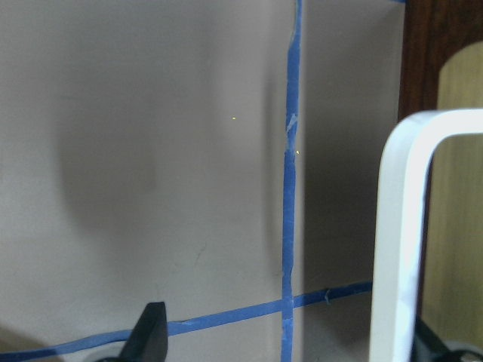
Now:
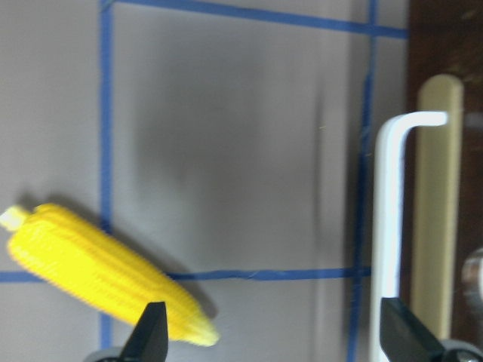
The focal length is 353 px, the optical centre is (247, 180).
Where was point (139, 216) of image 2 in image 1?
out of view
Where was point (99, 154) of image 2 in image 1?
out of view
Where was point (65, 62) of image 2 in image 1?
out of view
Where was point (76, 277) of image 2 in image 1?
out of view
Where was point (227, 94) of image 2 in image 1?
[87, 89]
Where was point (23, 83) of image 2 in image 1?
out of view
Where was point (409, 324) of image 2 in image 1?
on the gripper
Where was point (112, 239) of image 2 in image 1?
out of view
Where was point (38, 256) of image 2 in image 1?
out of view
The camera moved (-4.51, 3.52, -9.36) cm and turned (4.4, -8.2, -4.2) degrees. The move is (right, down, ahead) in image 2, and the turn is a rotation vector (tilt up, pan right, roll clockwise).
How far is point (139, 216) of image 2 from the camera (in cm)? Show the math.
In image 1: out of view, so can't triangulate
Depth by eye ≈ 33.1 cm
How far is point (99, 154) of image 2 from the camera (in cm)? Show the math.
In image 1: out of view, so can't triangulate
Depth by eye ≈ 31.6 cm
